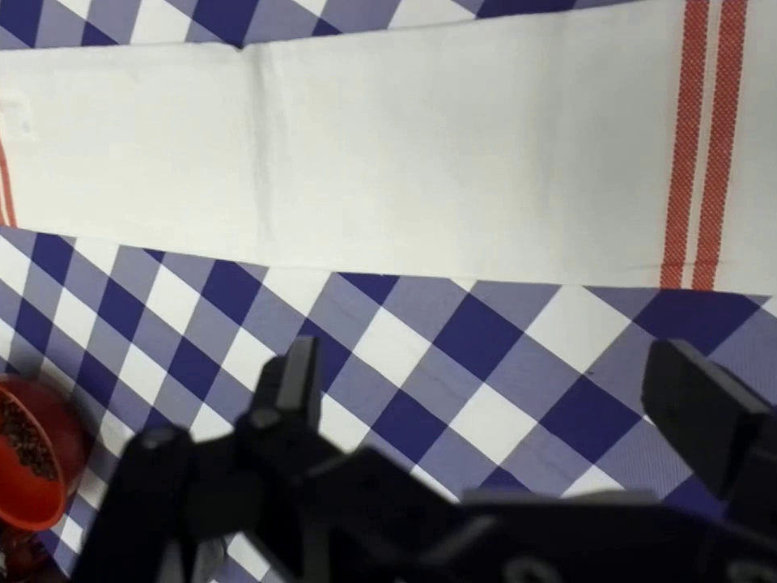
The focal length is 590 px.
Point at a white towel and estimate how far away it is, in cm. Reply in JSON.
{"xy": [629, 144], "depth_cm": 30.0}
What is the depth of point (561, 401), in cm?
36.3
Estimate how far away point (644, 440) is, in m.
0.350
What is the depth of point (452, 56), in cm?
32.1
